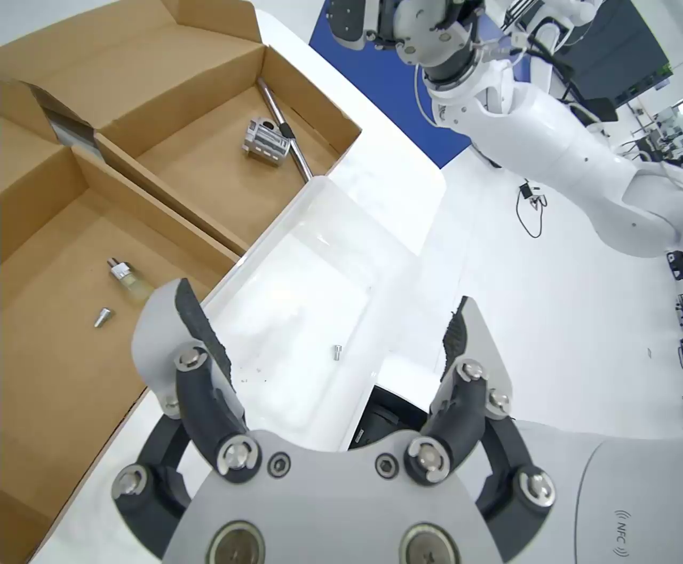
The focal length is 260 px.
Input: Depth check: is the short bolt seen at (102, 316) in front of the ribbed metal housing seen at (262, 141) from the camera's point of view?
A) Yes
B) No
Output: A
Input: What's the spatial distance between the small silver pin seen at (336, 351) and the ribbed metal housing seen at (262, 141)?
A) 9 inches
B) 13 inches
C) 4 inches
D) 6 inches
Output: B
Input: Which has the larger depth value, the small silver pin seen at (336, 351) or the sensor-like fitting seen at (128, 277)?
A) the sensor-like fitting
B) the small silver pin
Output: B
Input: From the camera, how far is the spot at (243, 67)?
A) 9 inches
B) 43 inches
C) 15 inches
D) 26 inches
Output: C
